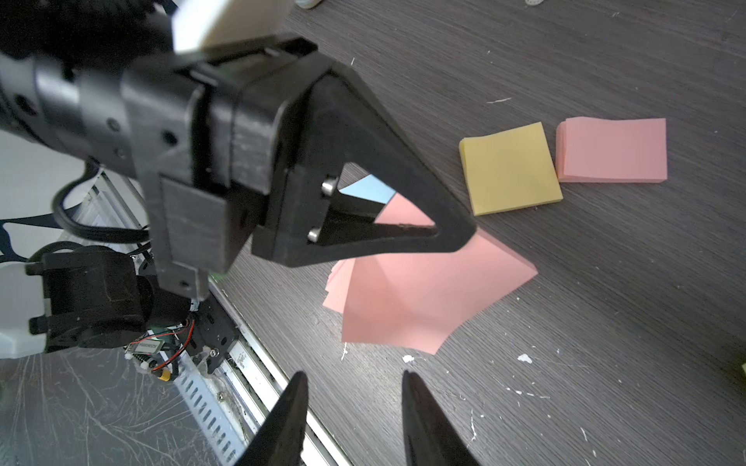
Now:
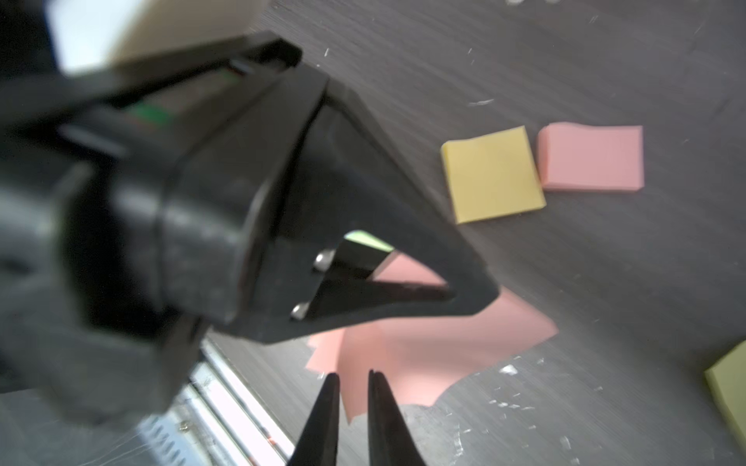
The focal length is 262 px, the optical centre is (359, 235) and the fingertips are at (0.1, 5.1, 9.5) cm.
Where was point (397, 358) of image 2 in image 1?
[399, 306]
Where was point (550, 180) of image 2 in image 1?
[567, 172]
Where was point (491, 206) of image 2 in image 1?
[506, 198]
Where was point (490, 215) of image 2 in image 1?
[506, 207]
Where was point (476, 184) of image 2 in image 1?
[492, 178]
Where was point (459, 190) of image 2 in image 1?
[474, 183]
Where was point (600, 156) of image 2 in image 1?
[620, 148]
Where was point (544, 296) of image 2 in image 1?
[560, 288]
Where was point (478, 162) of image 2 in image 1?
[494, 156]
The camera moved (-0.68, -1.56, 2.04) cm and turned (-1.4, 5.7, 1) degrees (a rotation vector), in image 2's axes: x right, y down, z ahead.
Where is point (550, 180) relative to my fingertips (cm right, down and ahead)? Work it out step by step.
Match in image 1: (567, 172)
Lens distortion: small
Corrected for the turn = (567, 172) rotated by (1.4, -5.7, -1) degrees = (527, 167)
Disparity in x = 527 - 550 = -23 px
Pixels from centre = 527 - 359 = 168 px
Depth = (focal length * move right - pixels from centre * move ahead) / disparity = (262 * (-0.68) - 168 * 2.04) / (-23) = (-178.16 - 342.72) / (-23) = -520.88 / (-23) = 22.6 cm
Right of the camera: about 16.6 cm
Down from the camera: about -4.5 cm
From the fingertips = (right, down, depth) - fingertips = (16.6, -4.5, 22.6) - (0.1, 5.1, 9.5) = (16.5, -9.6, 13.1) cm
Between the fingers? no
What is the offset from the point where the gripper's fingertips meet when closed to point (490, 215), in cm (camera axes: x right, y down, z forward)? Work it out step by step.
Match in image 1: (506, 207)
Lens distortion: small
Corrected for the turn = (506, 207) rotated by (1.4, -5.7, -1) degrees = (473, 200)
Disparity in x = 473 - 490 = -17 px
Pixels from centre = 473 - 359 = 114 px
Depth = (focal length * move right - pixels from centre * move ahead) / disparity = (262 * (-0.68) - 114 * 2.04) / (-17) = (-178.16 - 232.56) / (-17) = -410.72 / (-17) = 24.2 cm
Right of the camera: about 12.2 cm
Down from the camera: about -1.7 cm
From the fingertips = (right, down, depth) - fingertips = (12.2, -1.7, 24.2) - (0.1, 5.1, 9.5) = (12.1, -6.8, 14.7) cm
Between the fingers? no
